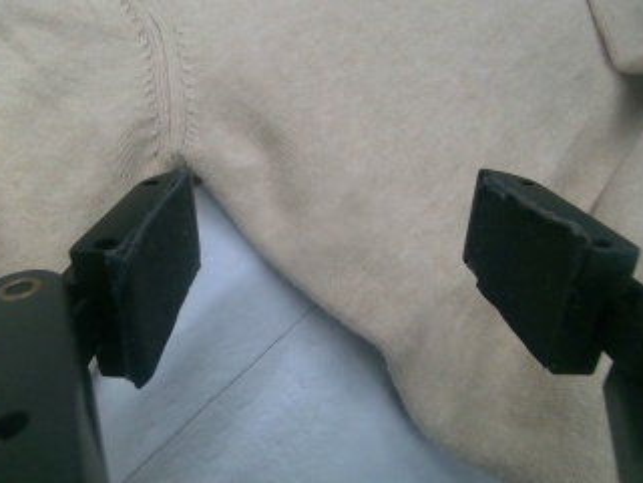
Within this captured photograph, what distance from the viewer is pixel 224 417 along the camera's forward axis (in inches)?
4.74

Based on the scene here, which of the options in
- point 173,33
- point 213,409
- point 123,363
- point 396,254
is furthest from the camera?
point 173,33

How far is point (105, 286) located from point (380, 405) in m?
0.089

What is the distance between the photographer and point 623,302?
0.080 meters

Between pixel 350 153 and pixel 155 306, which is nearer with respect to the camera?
pixel 155 306

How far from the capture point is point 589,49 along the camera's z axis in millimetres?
199

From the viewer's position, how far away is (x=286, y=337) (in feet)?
0.439

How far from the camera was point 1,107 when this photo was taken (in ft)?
0.485

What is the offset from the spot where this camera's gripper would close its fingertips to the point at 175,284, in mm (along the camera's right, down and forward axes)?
(-33, 14, -10)

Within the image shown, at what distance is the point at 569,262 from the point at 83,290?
3.47 inches

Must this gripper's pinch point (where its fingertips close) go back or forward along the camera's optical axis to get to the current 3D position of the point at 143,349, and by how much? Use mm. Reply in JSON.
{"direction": "back", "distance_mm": 26}

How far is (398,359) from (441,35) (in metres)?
0.149

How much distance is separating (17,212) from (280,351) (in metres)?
0.095

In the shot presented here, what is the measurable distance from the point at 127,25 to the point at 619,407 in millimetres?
200

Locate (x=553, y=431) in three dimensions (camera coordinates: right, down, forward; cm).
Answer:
(5.8, 4.8, 11.1)

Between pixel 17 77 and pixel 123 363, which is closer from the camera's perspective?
pixel 123 363

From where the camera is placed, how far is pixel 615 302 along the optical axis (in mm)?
81

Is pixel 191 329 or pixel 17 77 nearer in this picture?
pixel 191 329

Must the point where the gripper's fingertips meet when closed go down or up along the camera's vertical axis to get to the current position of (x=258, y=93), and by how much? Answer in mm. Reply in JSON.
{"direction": "up", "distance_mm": 54}

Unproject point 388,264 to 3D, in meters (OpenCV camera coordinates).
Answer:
(0.022, 0.008, 0.143)

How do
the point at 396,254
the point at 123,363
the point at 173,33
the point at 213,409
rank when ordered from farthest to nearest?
the point at 173,33 > the point at 396,254 > the point at 213,409 > the point at 123,363

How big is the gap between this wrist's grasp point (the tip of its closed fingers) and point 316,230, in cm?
4.1

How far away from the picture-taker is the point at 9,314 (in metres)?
0.066

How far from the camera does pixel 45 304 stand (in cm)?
6.9

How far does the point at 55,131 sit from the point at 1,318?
10.6 centimetres

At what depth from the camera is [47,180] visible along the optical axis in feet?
0.462

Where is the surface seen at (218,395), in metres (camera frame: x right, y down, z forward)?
(-0.030, 0.044, 0.123)
